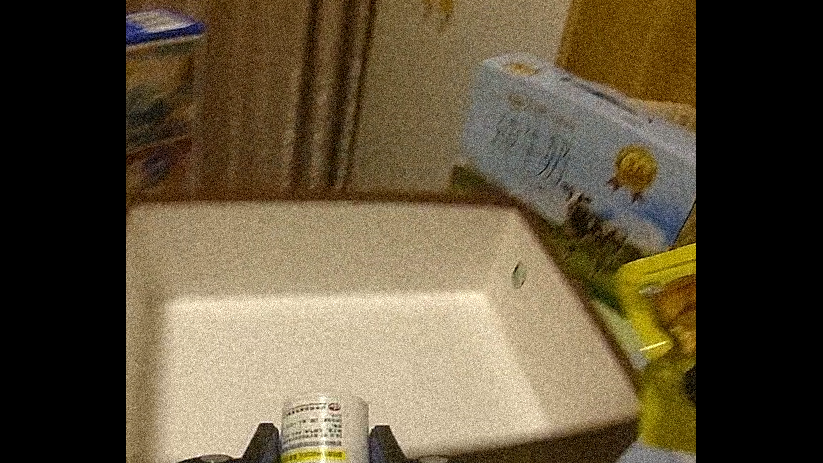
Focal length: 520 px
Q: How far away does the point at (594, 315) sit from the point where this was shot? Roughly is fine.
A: 0.38 meters
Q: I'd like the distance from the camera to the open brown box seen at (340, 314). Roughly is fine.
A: 0.47 meters
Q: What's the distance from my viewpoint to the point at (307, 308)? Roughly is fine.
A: 0.47 meters
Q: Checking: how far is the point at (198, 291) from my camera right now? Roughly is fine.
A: 0.44 meters
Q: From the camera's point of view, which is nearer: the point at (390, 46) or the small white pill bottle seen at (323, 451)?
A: the small white pill bottle seen at (323, 451)
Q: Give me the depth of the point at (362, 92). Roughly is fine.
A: 1.43 meters
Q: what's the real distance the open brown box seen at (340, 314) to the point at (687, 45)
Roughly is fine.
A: 0.64 meters
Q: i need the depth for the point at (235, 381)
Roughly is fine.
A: 0.38 meters
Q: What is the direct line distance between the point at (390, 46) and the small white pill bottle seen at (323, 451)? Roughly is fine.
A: 1.20 meters
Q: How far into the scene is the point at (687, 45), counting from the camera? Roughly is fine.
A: 0.68 meters
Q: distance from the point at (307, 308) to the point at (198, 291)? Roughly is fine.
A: 0.10 meters
